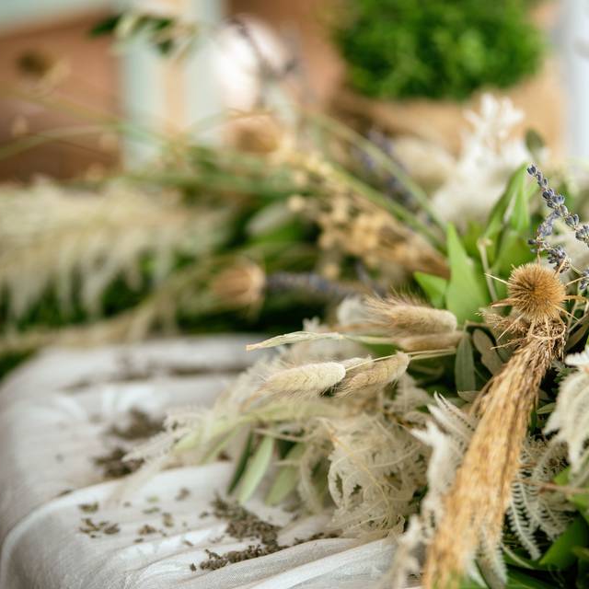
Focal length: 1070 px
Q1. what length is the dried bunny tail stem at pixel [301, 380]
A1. Looks like 5.4 centimeters.

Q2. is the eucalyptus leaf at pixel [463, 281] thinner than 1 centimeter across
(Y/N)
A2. N

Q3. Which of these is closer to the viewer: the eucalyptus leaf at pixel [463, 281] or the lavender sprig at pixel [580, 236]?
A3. The lavender sprig, by the look of it.

